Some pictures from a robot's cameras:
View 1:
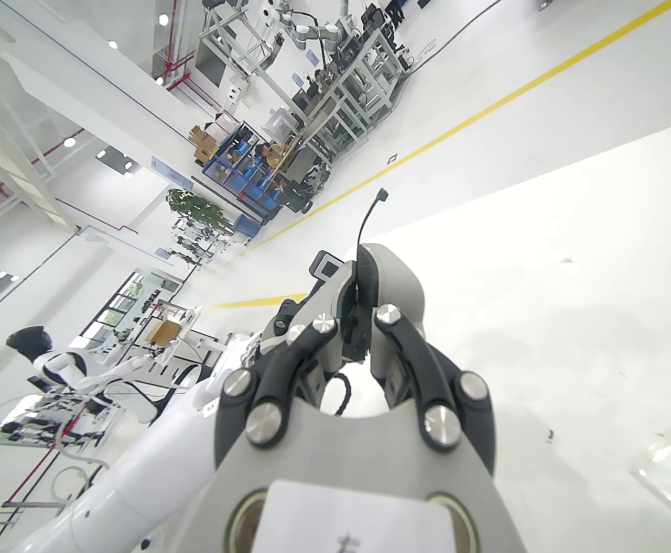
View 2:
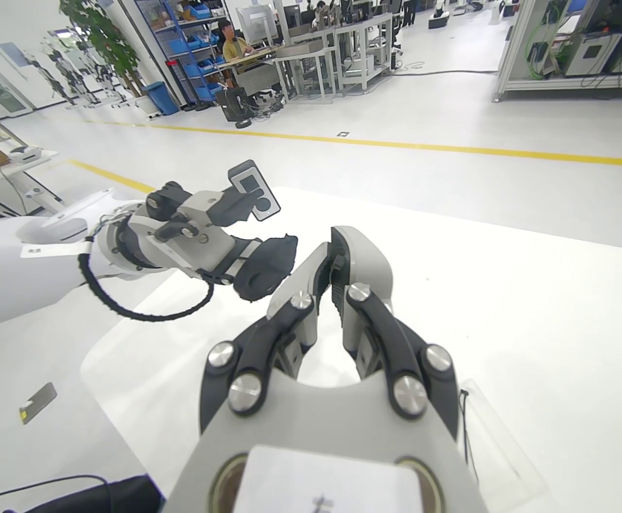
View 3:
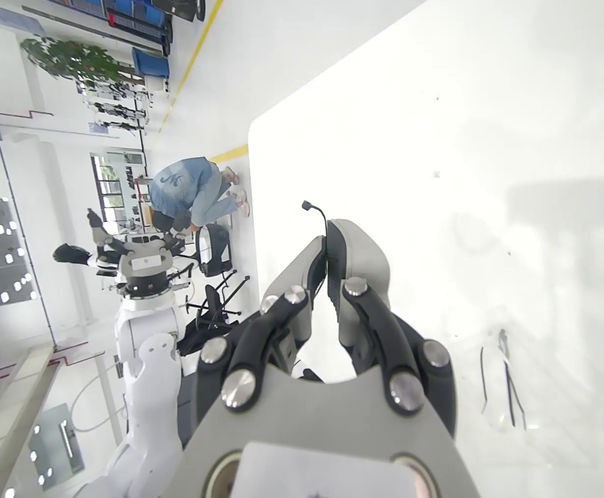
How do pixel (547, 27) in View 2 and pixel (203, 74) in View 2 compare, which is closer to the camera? Pixel (547, 27) in View 2
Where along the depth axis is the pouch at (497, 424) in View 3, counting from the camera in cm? 22 centimeters
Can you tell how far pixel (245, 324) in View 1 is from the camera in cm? 291 centimeters
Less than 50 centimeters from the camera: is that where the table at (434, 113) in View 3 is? Yes
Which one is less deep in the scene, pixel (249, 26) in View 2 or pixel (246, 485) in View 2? Pixel (246, 485) in View 2
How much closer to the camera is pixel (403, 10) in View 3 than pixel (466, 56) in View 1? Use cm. 182 centimeters
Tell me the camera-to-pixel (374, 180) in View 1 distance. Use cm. 262 centimeters
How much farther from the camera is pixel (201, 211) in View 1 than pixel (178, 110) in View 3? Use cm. 101 centimeters
